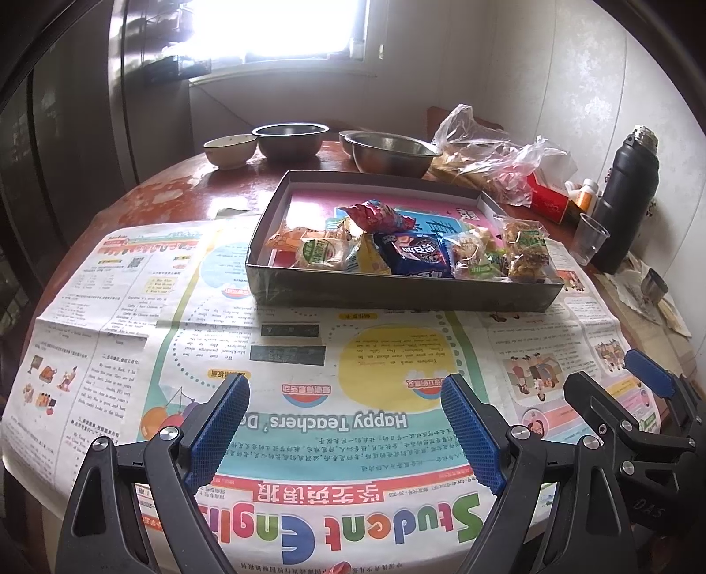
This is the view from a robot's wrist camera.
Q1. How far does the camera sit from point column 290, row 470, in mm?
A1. 131 millimetres.

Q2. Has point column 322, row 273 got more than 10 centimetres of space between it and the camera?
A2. Yes.

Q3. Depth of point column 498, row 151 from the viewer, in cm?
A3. 37.5 centimetres.

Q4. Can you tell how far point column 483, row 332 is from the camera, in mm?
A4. 214 millimetres.

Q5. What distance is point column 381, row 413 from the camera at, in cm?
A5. 16.1 centimetres.

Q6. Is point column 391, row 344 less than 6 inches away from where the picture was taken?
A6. No.

